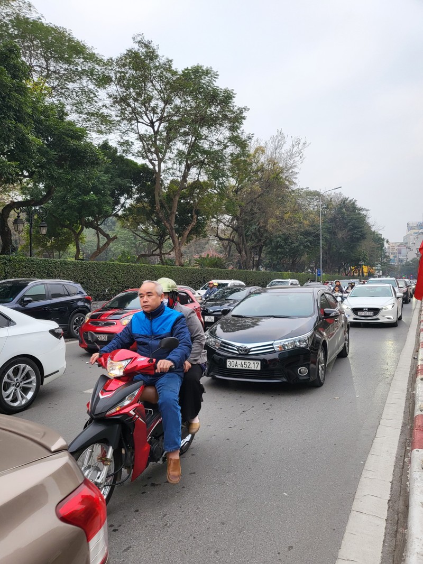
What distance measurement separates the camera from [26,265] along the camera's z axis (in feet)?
50.2

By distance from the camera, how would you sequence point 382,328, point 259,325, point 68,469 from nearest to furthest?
point 68,469 → point 259,325 → point 382,328

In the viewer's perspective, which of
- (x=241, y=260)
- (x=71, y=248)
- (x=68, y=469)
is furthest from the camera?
(x=71, y=248)

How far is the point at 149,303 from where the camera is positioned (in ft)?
11.3

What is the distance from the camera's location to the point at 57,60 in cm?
2258

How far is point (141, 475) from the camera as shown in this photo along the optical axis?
3.60 metres

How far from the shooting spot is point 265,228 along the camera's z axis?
38062mm

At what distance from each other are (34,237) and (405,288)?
28.6 m

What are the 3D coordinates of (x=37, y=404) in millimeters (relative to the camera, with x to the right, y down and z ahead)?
(-2291, 1618, 5668)

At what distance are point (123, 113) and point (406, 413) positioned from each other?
23.3m

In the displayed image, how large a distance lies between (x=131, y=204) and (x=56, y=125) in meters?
15.8

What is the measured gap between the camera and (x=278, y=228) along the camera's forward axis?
37500 mm

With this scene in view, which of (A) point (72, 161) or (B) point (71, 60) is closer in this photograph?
(A) point (72, 161)

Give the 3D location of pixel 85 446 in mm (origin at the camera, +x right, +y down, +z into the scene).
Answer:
(-795, 1040, 2709)

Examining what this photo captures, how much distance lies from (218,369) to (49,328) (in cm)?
242

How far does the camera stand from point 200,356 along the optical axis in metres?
3.81

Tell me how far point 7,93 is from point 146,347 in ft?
42.4

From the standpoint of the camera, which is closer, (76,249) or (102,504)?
(102,504)

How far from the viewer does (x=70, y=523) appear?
142 cm

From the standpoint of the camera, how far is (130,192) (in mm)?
32094

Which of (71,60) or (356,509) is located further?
(71,60)

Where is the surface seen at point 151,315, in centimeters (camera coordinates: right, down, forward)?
(-50, 28, 356)

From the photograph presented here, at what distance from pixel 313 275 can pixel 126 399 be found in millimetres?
54979
